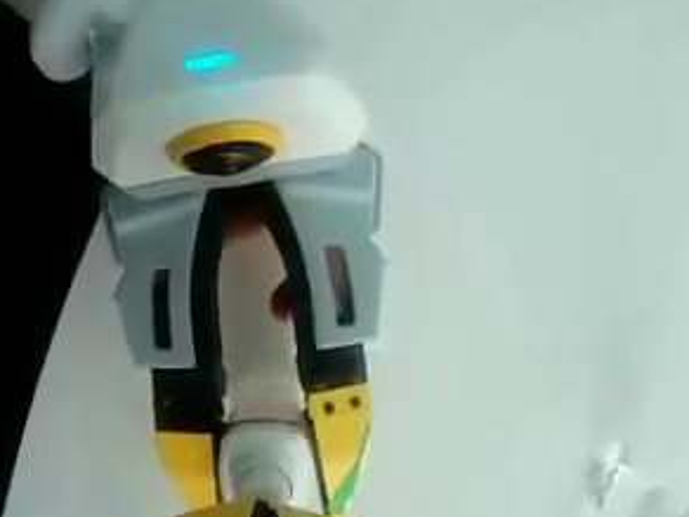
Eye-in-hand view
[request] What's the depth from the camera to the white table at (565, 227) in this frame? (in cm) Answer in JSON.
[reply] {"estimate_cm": 25.9}
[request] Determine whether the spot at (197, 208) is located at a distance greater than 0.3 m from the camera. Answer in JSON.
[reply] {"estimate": false}
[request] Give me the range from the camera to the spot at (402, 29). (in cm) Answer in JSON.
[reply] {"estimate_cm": 24.9}
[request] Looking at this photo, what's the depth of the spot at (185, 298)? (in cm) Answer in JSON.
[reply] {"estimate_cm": 15.4}
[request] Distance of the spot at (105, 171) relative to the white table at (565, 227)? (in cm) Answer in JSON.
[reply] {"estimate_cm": 23.3}
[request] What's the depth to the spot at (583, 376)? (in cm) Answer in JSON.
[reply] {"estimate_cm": 25.8}
